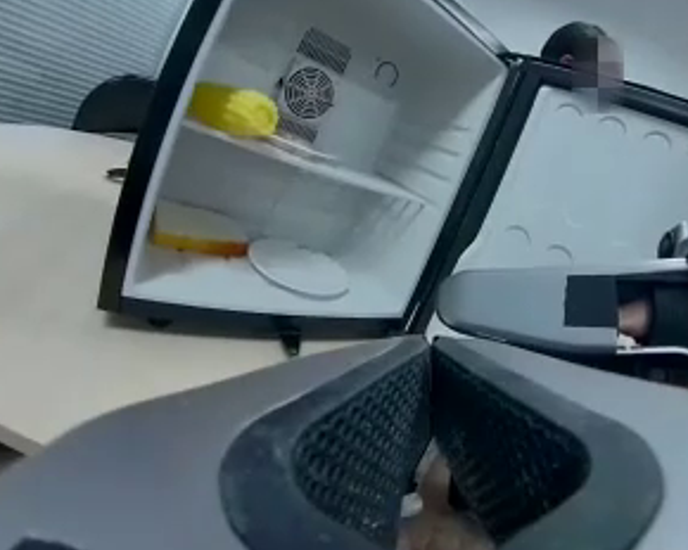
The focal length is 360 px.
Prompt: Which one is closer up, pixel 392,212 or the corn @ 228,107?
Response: The corn @ 228,107 is nearer the lens.

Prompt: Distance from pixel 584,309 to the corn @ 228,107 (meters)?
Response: That's roughly 0.349 meters.

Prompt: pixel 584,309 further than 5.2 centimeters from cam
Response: yes

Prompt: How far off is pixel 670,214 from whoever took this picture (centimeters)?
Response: I'd estimate 30.4 centimeters.

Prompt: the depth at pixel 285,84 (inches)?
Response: Looks like 19.4 inches.

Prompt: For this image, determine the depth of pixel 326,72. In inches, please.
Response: About 20.0 inches.

